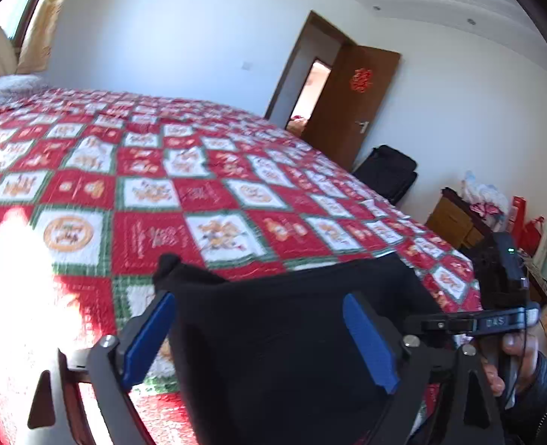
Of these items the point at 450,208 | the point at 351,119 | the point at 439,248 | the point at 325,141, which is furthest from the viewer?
the point at 325,141

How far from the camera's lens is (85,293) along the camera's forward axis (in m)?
0.12

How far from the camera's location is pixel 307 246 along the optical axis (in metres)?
0.30

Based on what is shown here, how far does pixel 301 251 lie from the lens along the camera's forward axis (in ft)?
0.94

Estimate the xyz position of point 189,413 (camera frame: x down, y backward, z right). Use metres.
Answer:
(0.108, -0.090, -0.045)

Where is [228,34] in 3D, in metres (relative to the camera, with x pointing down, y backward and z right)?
(-1.881, -1.697, -0.399)

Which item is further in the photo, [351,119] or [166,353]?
[351,119]

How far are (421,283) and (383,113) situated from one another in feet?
8.50

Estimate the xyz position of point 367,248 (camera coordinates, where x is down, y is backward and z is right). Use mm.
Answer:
(45, -378, 164)

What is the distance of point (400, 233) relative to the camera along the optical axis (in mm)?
506

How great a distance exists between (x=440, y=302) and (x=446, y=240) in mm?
1389

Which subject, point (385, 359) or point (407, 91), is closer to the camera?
point (385, 359)

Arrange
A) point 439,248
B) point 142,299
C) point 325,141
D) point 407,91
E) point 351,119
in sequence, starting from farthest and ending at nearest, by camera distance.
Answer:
point 325,141, point 351,119, point 407,91, point 439,248, point 142,299

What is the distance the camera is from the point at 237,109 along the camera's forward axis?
1.47 m

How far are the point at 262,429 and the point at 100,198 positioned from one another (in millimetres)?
275

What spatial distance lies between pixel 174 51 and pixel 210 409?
242.0 centimetres

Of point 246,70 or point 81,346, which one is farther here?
point 246,70

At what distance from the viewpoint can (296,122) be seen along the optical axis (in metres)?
4.65

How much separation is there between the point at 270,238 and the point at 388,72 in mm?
2801

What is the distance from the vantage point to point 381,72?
2.07 meters

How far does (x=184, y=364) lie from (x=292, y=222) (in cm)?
25.8

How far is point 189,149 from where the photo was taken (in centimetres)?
46.0

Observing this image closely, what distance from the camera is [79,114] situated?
16.01 inches
